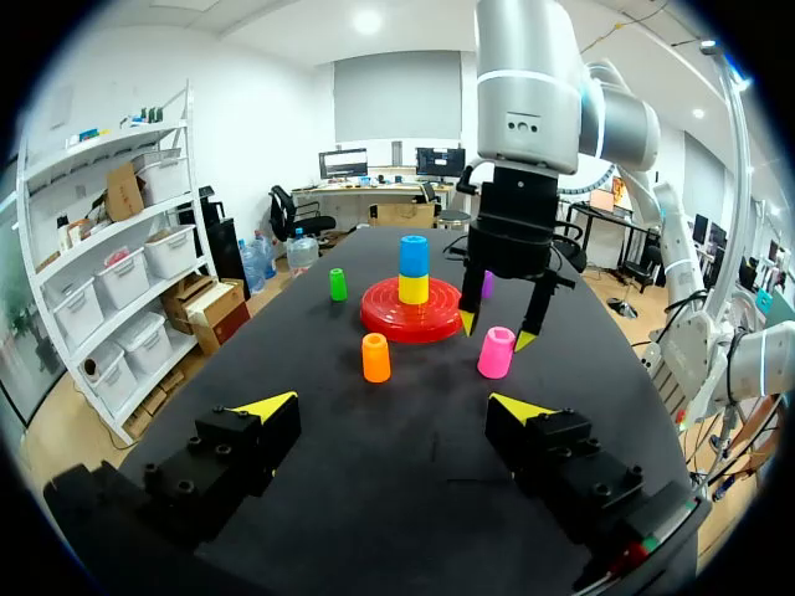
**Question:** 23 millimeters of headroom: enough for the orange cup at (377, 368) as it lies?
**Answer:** no

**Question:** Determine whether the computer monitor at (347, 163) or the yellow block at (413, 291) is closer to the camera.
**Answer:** yellow block

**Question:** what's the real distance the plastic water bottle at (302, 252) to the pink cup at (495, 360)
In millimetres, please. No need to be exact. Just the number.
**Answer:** 2155

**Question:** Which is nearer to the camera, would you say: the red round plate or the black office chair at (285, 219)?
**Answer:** red round plate

